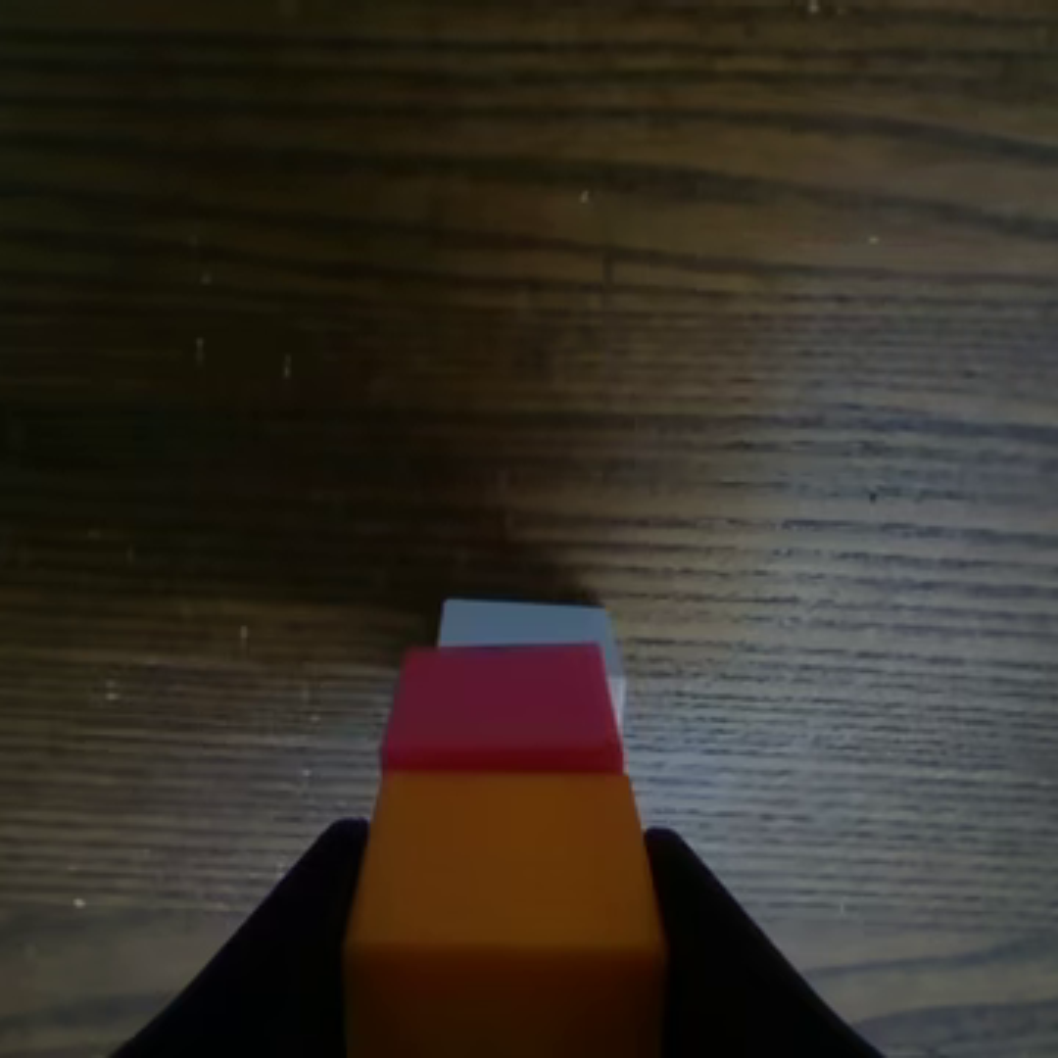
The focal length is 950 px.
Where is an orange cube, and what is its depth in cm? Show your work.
Position in the image: (501, 950)
Endpoints: (351, 915), (656, 915)
Span in the image = 656 - 351 = 305 px
Real span ≈ 2.4 cm
Distance = focal length * real span / span in the image = 950 * 2.4 / 305 = 7.5 cm
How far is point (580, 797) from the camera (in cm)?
9.0
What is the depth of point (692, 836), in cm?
16.2
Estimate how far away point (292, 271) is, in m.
0.14
